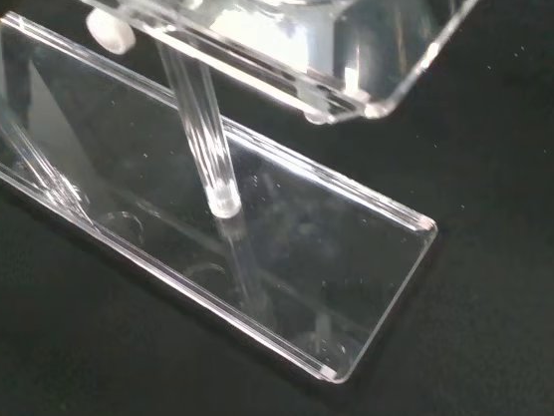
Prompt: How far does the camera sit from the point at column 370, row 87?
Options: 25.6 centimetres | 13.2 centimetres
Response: 13.2 centimetres

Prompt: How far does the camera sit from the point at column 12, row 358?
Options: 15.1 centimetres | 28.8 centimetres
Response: 28.8 centimetres

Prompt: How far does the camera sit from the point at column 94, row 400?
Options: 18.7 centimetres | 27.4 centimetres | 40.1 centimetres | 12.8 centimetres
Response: 27.4 centimetres

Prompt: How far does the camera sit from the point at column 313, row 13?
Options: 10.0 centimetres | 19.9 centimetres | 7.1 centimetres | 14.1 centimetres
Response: 14.1 centimetres

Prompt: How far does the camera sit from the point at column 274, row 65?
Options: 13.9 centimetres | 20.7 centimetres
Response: 13.9 centimetres

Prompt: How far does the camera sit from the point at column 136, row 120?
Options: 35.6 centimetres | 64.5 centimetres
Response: 35.6 centimetres

